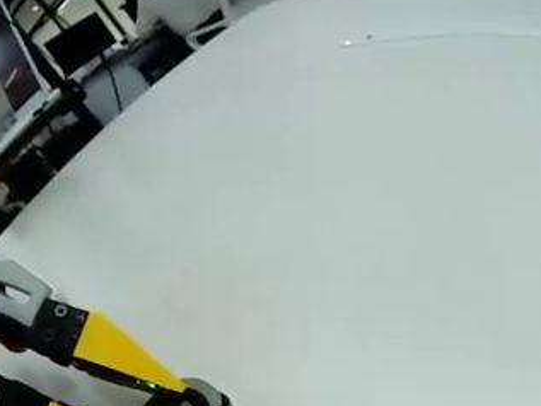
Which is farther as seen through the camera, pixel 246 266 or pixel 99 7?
pixel 99 7

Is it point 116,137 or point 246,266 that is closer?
point 246,266

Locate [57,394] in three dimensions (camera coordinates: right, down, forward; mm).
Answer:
(-130, 122, 175)

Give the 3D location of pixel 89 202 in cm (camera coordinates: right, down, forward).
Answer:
(-21.0, -0.4, 38.5)

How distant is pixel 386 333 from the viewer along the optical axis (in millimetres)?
145

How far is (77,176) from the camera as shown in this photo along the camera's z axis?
483mm

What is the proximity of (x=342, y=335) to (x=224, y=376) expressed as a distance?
58 millimetres

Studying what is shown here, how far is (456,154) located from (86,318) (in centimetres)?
22.8

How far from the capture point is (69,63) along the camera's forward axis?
213.6 cm

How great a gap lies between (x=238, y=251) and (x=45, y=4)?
4.69 meters

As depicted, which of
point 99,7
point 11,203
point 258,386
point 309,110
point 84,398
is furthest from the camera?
point 99,7

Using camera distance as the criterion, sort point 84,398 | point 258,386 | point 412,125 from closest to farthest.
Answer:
point 258,386 < point 84,398 < point 412,125

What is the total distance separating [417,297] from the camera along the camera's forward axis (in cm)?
15.2

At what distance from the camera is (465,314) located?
136 mm

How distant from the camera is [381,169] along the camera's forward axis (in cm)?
22.9

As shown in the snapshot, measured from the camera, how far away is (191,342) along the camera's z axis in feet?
0.58

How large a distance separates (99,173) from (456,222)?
16.87 inches

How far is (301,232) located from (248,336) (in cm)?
7.1

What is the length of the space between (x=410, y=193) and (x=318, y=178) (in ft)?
0.22

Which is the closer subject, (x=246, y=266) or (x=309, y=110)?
(x=246, y=266)

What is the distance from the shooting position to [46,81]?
542mm

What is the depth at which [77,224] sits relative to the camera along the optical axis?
352mm

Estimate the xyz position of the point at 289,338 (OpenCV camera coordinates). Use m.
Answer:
(0.011, 0.062, 0.161)
